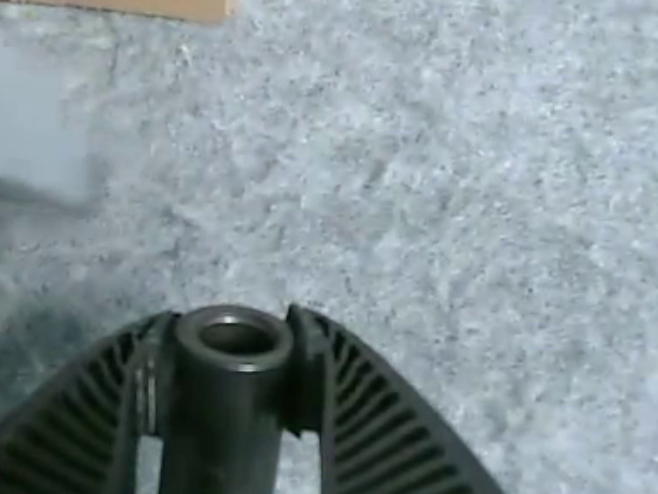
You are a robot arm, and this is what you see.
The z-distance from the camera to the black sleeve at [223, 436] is 4.6 inches.
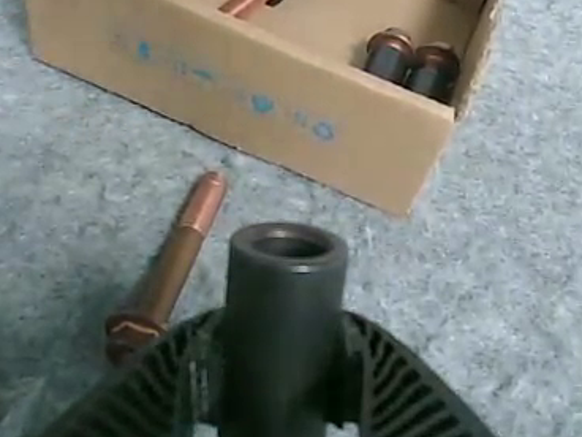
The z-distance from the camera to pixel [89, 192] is 9.3 inches.
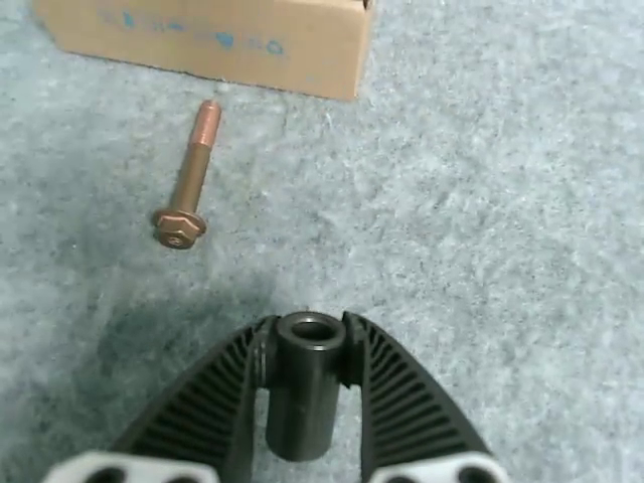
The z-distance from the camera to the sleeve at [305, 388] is 4.5 inches.
